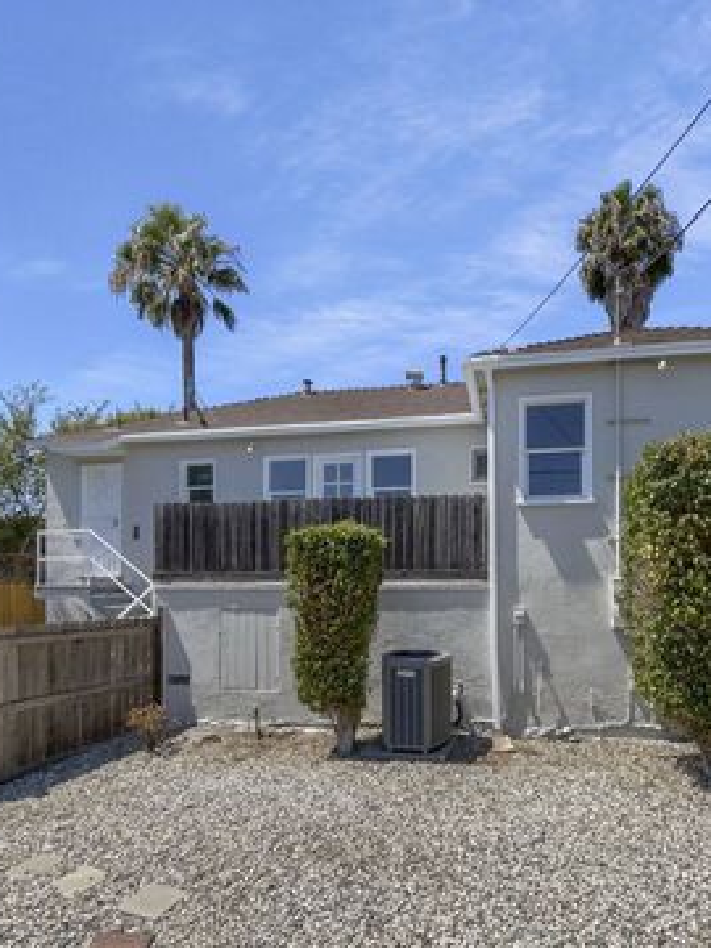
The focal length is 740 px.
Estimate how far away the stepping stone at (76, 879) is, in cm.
478.9
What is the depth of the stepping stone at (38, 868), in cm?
505.7
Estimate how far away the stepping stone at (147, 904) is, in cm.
444.9
